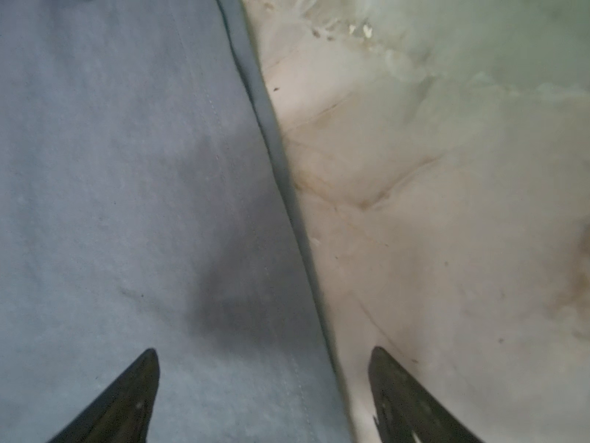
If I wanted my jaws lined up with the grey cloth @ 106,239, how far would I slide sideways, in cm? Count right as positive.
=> -7.4
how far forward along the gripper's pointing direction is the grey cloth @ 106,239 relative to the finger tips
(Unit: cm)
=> 4.2
